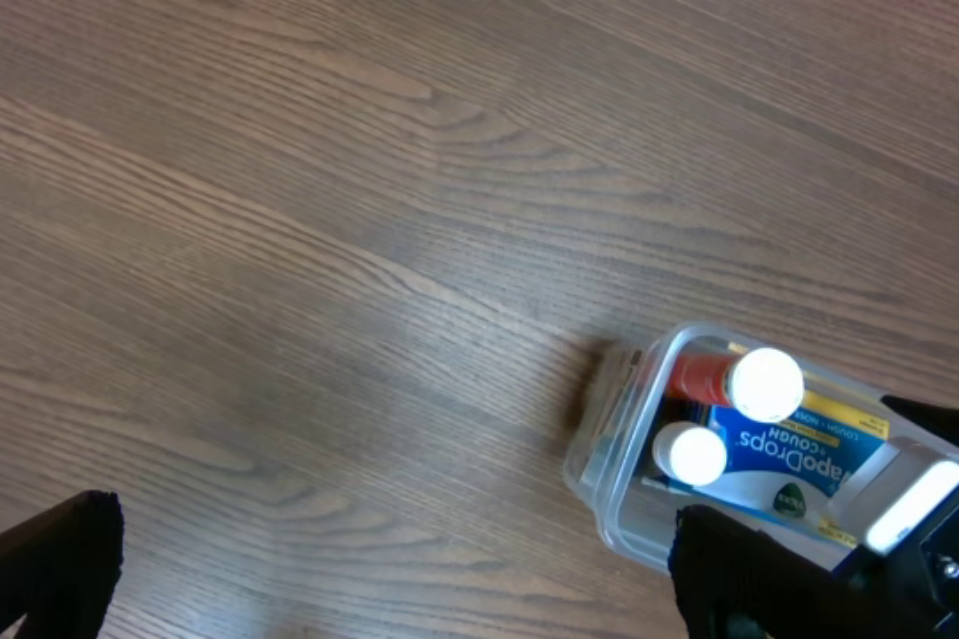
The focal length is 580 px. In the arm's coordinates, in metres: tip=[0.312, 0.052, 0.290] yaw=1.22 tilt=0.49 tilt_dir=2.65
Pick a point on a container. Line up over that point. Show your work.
Container: pixel (615, 433)
Where the gripper would land: (358, 384)
Error right in the image ≈ 0.139 m
Error up in the image ≈ -0.020 m
Image right, in the arm's axes = (cos(yaw), sin(yaw)) = (cos(1.22), sin(1.22)) = (0.344, 0.939)
Image up, in the arm's axes = (-sin(yaw), cos(yaw)) = (-0.939, 0.344)
Move = error right * image right + error up * image up = 0.139 * (0.344, 0.939) + (-0.020) * (-0.939, 0.344) = (0.067, 0.124) m
New position = tip + move = (0.312, 0.052) + (0.067, 0.124) = (0.379, 0.176) m
Distance to move = sqrt(0.067^2 + 0.124^2) = 0.141 m
Lined up to begin with (within 0.02 m)? 0.141 >= 0.02, so no
